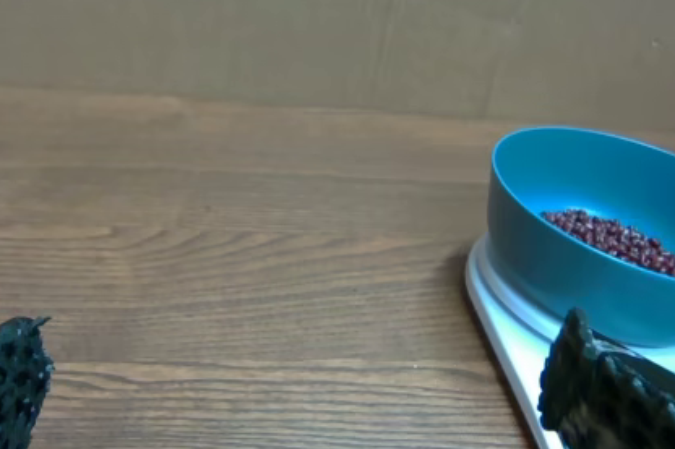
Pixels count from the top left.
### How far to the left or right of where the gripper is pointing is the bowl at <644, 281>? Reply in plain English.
Estimate: 16.2 centimetres right.

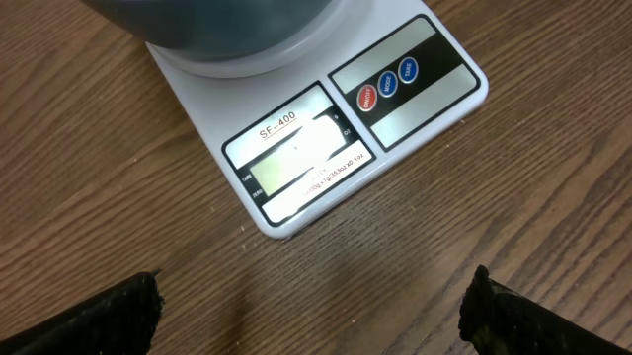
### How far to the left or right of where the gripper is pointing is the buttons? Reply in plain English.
Estimate: 4.0 centimetres right.

